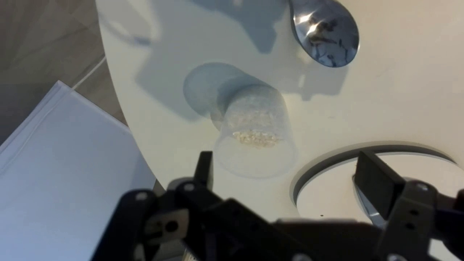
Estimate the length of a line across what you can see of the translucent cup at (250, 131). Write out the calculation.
Real span ≈ 8.5 cm
Edge pixels: (241, 89), (260, 178)
Span in the image = √((260 − 241)² + (178 − 89)²) = 91 px
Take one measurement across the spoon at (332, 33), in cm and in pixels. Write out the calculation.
Real span ≈ 4.5 cm
Edge pixels: (294, 33), (358, 33)
Span in the image = 358 − 294 = 64 px
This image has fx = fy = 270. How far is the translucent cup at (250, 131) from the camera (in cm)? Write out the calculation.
Depth = focal length × real span / span in the image = 270 × 8.5 / 91 = 25.2 cm
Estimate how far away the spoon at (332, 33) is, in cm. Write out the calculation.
Depth = focal length × real span / span in the image = 270 × 4.5 / 64 = 19.0 cm
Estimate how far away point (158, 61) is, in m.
0.244
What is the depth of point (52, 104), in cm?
113.8
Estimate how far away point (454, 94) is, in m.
0.239
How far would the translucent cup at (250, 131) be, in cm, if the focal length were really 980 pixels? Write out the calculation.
Depth = focal length × real span / span in the image = 980 × 8.5 / 91 = 91.5 cm
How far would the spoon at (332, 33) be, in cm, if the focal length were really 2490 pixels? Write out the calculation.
Depth = focal length × real span / span in the image = 2490 × 4.5 / 64 = 175.1 cm
